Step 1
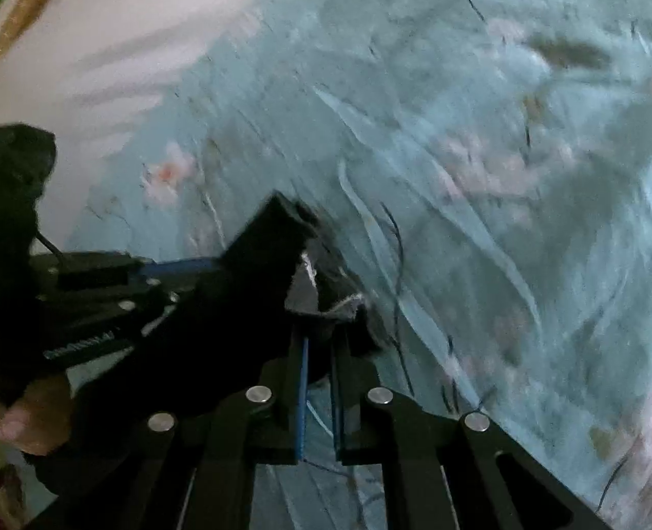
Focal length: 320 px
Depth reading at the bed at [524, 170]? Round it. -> 13 cm.
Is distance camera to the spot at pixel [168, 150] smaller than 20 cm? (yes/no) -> No.
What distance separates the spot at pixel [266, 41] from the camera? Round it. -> 33 cm.
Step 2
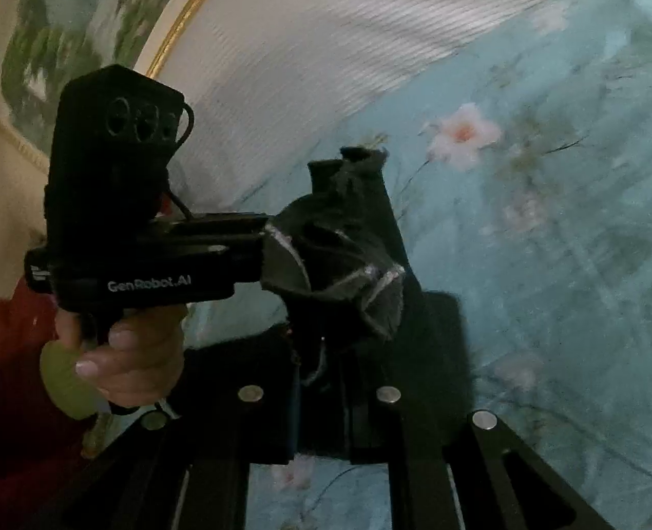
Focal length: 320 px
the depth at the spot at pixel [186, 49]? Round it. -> 42 cm.
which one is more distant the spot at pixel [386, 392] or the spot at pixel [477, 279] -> The spot at pixel [477, 279].
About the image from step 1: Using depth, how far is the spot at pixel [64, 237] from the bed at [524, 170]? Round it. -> 73 cm.
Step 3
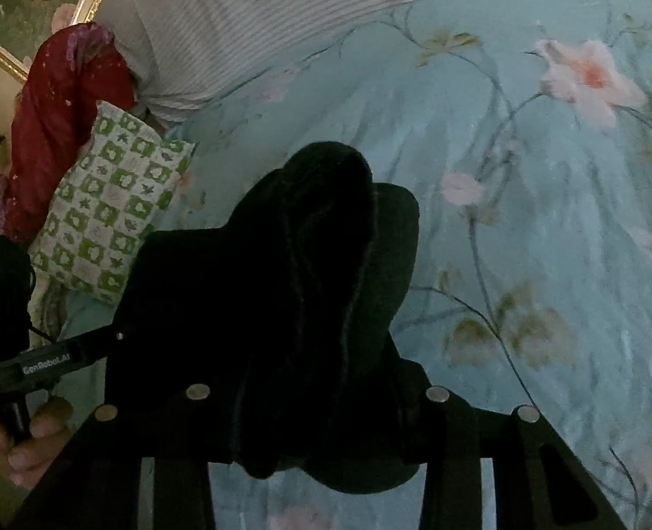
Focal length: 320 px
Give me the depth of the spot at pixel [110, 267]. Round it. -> 45 cm.
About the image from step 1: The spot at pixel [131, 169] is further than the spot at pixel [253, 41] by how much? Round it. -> 8 cm.
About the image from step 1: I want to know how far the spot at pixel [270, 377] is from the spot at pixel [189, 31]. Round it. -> 52 cm.
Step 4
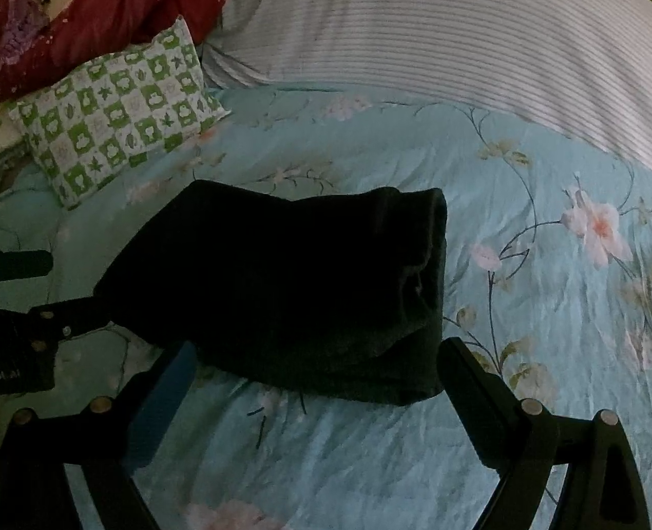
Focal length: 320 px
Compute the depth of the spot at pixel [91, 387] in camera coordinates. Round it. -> 18 cm.
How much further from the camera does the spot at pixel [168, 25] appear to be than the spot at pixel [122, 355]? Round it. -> 18 cm.
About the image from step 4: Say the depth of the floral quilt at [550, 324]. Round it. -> 20 cm.
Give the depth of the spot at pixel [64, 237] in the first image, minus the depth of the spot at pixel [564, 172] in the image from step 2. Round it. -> 26 cm.
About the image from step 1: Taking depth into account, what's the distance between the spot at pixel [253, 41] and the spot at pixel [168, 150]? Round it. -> 19 cm.
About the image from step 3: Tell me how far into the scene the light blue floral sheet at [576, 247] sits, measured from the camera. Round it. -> 15 cm.
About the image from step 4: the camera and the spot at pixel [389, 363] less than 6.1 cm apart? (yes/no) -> No.
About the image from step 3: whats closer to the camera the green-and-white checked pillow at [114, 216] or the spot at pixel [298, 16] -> The spot at pixel [298, 16].
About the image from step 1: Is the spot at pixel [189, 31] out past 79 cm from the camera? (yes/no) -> No.
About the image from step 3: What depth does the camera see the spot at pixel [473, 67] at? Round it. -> 22 cm.
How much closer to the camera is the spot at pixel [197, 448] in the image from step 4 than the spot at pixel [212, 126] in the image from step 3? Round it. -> 32 cm.
